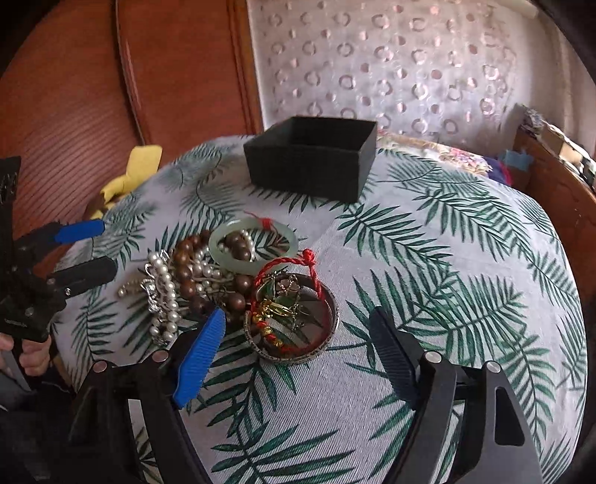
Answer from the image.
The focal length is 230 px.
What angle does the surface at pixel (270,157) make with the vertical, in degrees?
1

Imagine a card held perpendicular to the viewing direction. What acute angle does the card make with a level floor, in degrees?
46

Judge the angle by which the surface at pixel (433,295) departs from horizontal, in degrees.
0

